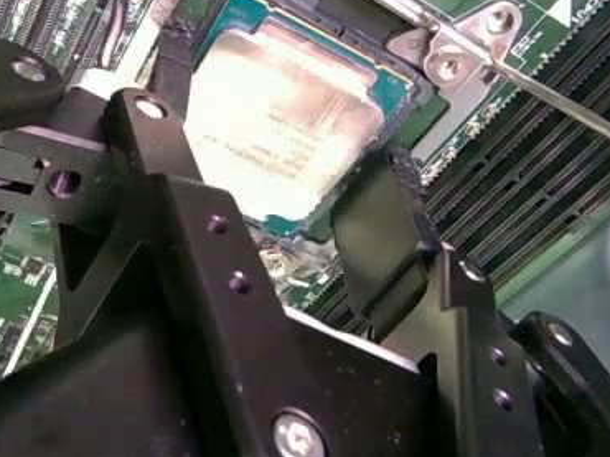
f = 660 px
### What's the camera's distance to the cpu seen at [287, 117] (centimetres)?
14.7 centimetres

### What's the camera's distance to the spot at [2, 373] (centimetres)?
21.8 centimetres

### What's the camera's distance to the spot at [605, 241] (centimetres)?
18.0 centimetres

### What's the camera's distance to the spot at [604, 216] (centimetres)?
17.8 centimetres

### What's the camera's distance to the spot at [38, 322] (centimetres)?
20.2 centimetres

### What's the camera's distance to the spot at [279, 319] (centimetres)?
7.7 centimetres

